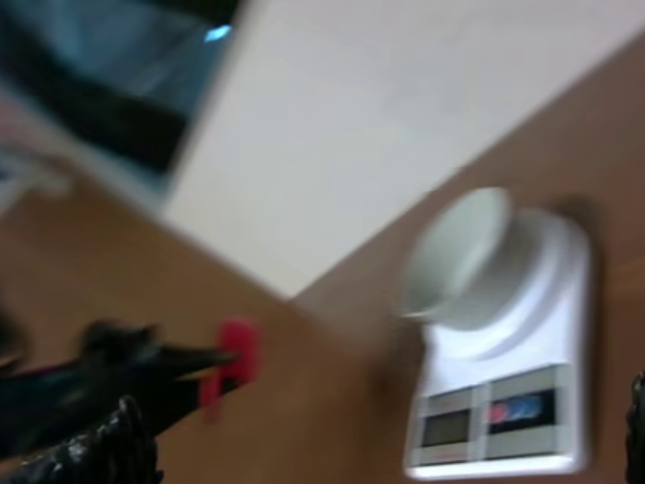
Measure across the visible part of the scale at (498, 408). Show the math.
Physical span ~ 20.3 cm
Edges: (496, 189), (496, 475)
Span in the image = 475 - 189 = 286 px
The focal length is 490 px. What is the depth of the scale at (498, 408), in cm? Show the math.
Distance from the camera = focal length * physical span / span in the image = 490 * 20.3 / 286 = 34.8 cm
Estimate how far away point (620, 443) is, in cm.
26.1
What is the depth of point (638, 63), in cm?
46.7
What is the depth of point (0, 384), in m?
0.315
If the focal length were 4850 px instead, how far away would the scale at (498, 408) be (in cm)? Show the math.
Distance from the camera = focal length * physical span / span in the image = 4850 * 20.3 / 286 = 344.2 cm
